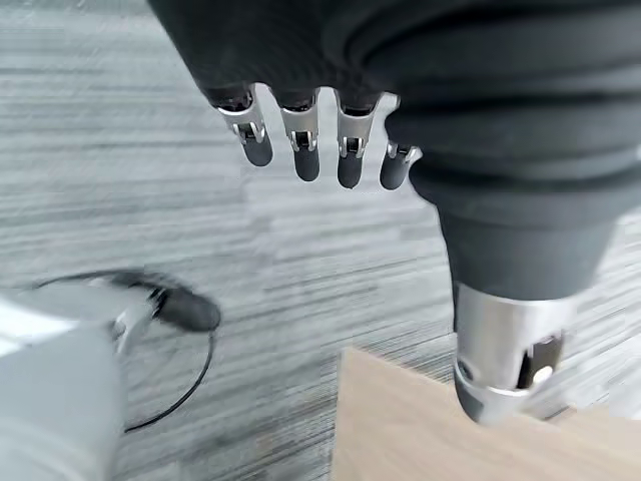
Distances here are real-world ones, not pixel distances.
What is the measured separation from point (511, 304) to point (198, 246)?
0.560 metres

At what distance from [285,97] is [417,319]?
0.662m

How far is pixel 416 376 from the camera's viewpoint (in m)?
0.352

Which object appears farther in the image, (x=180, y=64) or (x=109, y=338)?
(x=180, y=64)

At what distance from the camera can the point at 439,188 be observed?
0.060 meters

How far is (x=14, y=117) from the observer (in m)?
0.463

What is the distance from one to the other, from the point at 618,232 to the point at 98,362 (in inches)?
53.91

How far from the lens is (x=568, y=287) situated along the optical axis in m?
0.058

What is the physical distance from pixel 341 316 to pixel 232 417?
0.893 ft

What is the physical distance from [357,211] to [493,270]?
621 mm

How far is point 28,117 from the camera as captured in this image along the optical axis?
1.540 ft

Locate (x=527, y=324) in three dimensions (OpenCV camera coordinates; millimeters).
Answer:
(40, 13, 63)

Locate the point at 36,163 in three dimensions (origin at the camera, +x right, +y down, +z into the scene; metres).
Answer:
(-0.441, -0.142, 0.472)

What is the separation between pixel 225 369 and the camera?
0.565 m

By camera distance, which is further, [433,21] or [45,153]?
[45,153]

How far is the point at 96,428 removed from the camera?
17.6 centimetres

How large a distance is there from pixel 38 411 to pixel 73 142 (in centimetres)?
48.9

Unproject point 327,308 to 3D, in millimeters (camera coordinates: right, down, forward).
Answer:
(-1, 103, 640)

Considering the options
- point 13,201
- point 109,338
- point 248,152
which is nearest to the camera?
point 248,152

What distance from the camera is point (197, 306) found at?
1.780ft

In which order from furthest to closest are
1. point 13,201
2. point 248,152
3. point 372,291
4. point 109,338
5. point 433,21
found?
point 372,291, point 13,201, point 109,338, point 248,152, point 433,21

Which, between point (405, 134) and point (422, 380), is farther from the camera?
point (422, 380)

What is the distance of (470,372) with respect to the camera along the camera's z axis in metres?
0.078
